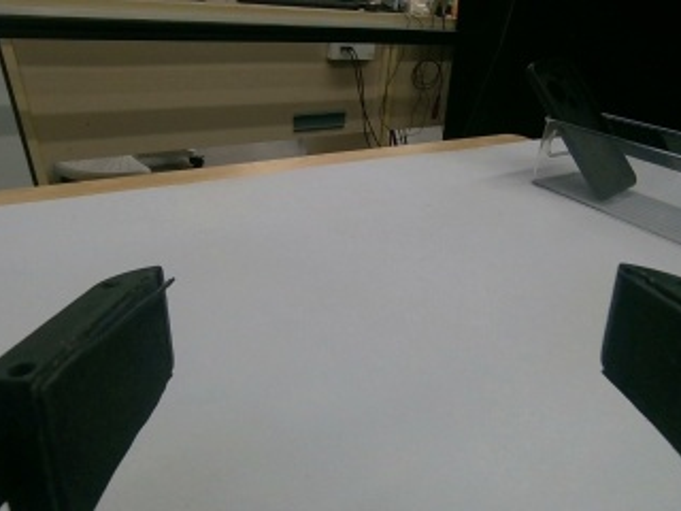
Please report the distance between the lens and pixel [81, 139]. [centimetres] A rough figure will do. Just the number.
132

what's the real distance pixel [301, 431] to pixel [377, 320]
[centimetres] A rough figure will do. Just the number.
9

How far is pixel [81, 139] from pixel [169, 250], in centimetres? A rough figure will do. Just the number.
121

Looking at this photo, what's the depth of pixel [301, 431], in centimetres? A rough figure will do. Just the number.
21

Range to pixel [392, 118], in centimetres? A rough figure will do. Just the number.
182

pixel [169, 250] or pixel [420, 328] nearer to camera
pixel [420, 328]

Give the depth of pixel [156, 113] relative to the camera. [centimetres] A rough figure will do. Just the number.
138

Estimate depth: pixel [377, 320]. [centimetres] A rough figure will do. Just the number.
28

